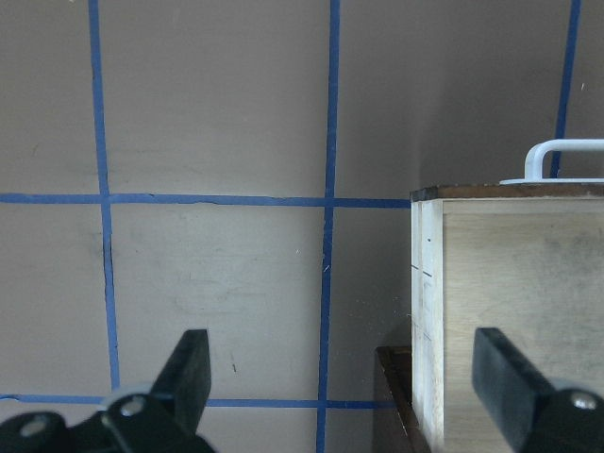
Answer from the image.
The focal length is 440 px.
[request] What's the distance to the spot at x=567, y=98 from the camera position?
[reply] around 45.7 cm
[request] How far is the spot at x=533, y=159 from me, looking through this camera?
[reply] around 33.2 cm
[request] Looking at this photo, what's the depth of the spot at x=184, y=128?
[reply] around 45.8 cm
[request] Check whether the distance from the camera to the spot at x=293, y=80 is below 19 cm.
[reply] no
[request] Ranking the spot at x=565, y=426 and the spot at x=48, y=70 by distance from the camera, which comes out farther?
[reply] the spot at x=48, y=70
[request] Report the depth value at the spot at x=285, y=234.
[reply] around 47.9 cm
